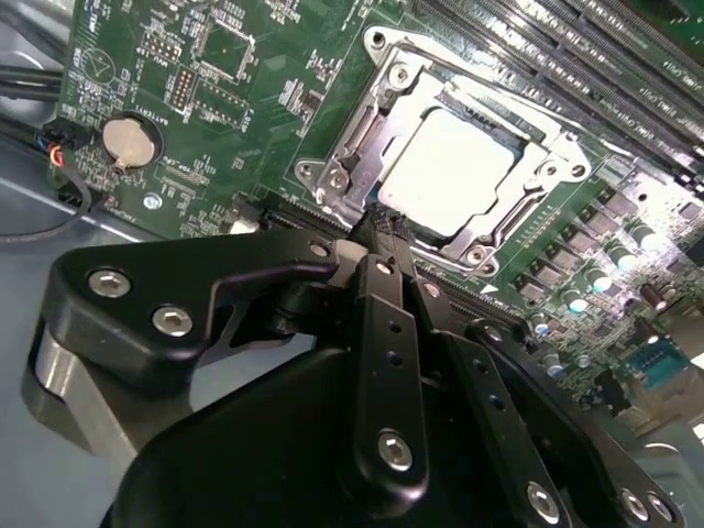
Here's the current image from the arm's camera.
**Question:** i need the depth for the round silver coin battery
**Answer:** 16.9 centimeters

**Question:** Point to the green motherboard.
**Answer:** (197, 132)

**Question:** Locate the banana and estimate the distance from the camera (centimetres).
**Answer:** Not found

